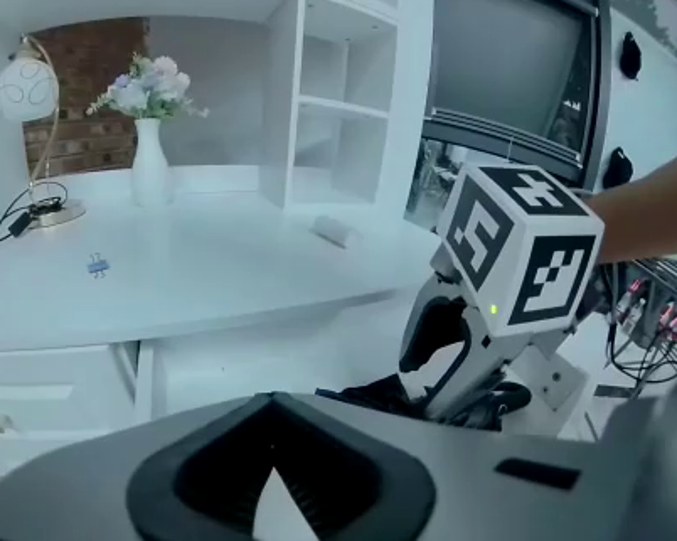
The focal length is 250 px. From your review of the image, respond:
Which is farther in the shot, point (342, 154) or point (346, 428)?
point (342, 154)

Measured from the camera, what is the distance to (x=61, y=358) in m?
0.137

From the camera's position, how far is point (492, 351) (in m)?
0.165

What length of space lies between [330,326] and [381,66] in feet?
2.202

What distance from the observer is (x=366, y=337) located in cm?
42.6

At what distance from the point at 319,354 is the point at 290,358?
4.4cm

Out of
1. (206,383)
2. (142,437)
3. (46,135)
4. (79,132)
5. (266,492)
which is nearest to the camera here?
(142,437)

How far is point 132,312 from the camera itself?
185mm

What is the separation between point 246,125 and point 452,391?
996mm

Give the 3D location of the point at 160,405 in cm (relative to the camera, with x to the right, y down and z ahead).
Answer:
(-17.4, 14.5, 20.1)

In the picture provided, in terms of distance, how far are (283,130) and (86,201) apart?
0.554 m

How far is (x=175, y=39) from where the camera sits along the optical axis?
0.656 meters

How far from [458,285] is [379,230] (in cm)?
34.4

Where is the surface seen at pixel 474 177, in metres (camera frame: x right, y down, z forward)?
(0.081, -0.052, 0.143)

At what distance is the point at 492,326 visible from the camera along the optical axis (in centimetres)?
13.6

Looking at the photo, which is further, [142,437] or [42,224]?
[42,224]

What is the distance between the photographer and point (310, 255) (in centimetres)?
37.0

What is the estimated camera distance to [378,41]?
0.565m

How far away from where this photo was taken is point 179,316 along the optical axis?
0.656ft

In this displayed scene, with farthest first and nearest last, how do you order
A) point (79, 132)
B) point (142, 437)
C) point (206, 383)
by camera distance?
point (79, 132) → point (206, 383) → point (142, 437)

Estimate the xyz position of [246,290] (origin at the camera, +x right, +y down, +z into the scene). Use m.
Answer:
(-0.098, 0.023, 0.260)

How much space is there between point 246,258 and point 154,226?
0.218 meters

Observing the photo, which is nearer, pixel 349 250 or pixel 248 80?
pixel 349 250
